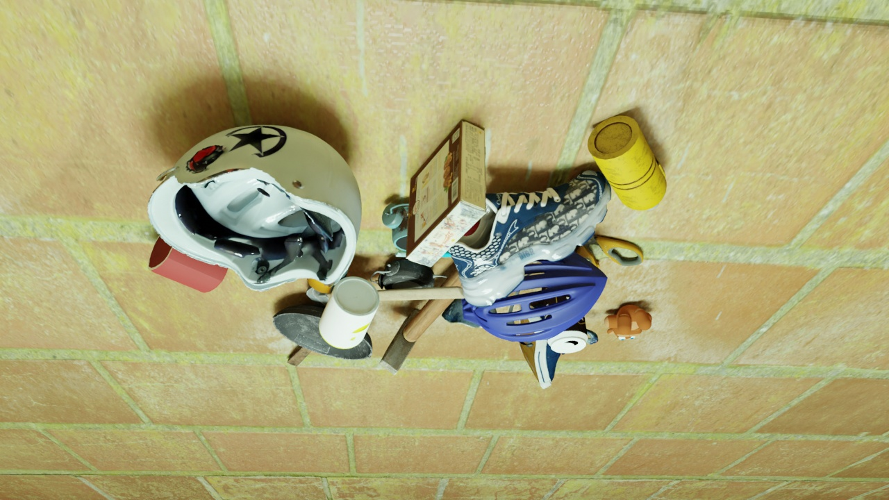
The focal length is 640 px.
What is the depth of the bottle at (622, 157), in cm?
88.0
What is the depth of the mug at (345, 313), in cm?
108.4
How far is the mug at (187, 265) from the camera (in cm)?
104.6
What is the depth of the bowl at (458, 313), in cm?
119.3
